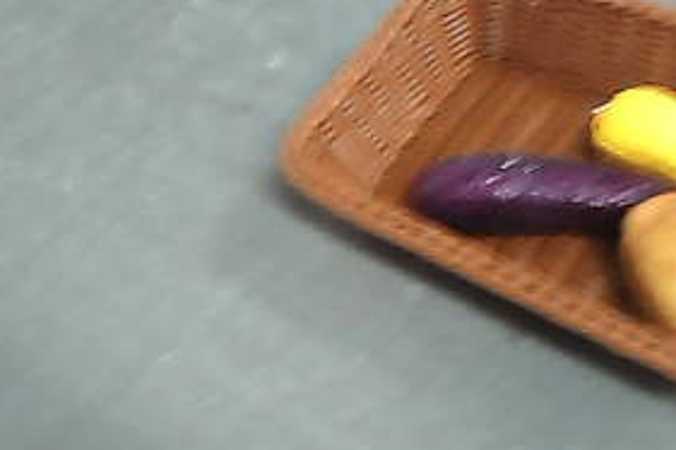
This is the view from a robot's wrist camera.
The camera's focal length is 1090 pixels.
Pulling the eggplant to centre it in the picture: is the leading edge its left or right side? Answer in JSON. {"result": "left"}
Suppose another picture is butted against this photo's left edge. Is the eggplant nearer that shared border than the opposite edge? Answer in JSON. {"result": "no"}
